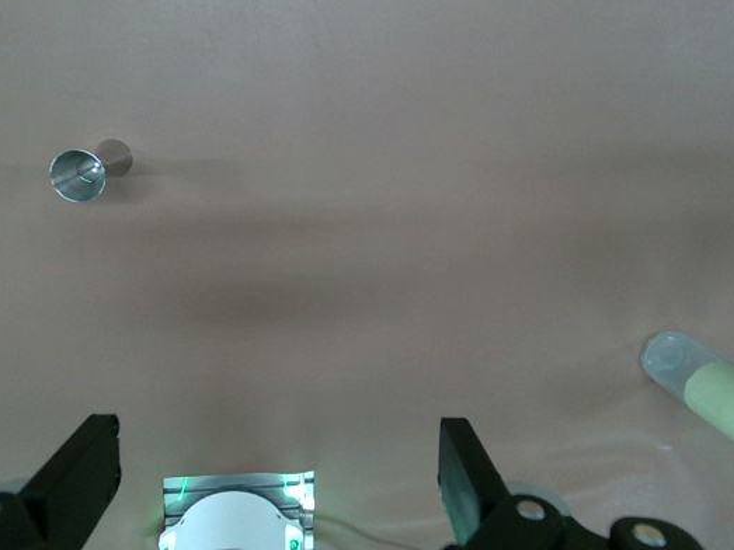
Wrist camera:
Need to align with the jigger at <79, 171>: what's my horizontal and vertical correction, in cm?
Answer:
20.9 centimeters to the left, 7.6 centimeters up
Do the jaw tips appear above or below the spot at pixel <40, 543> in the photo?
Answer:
above
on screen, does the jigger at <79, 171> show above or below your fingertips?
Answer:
above
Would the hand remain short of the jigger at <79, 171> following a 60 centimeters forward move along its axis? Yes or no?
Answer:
no
